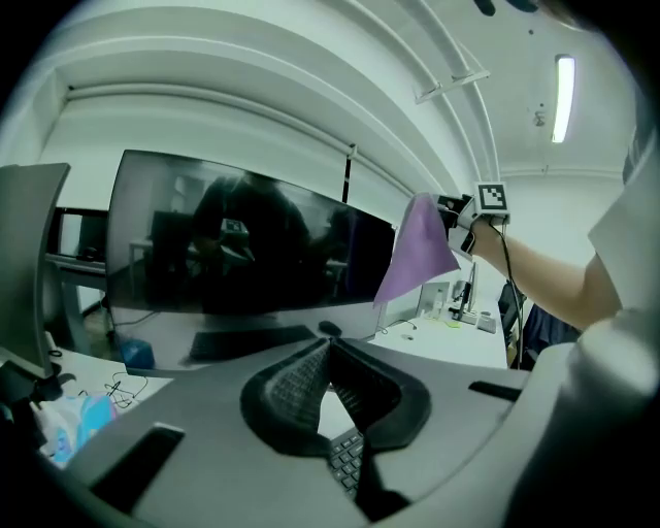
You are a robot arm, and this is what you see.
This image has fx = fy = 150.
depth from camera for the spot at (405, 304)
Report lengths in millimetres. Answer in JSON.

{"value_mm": 1396}

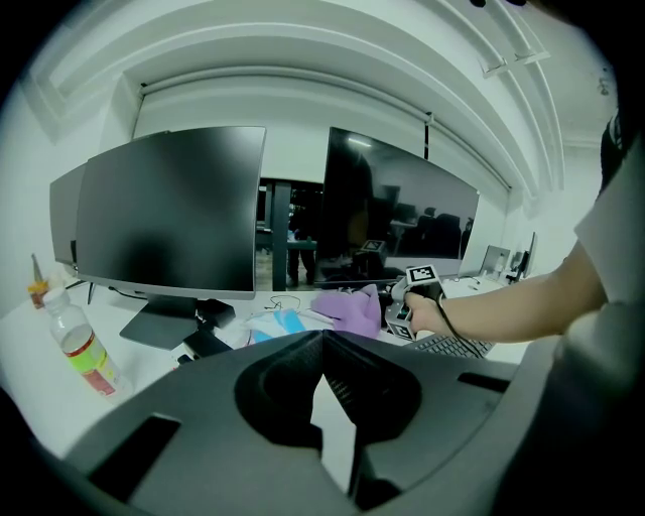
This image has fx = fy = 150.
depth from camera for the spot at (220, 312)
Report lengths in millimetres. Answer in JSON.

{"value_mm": 300}

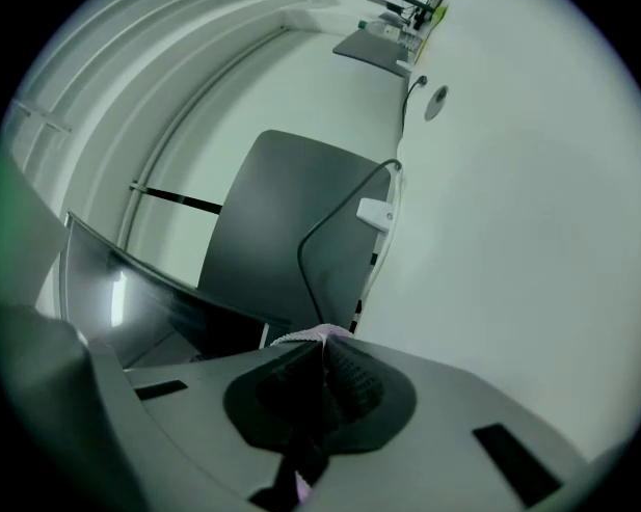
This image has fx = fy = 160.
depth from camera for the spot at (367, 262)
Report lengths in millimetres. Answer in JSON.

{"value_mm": 236}

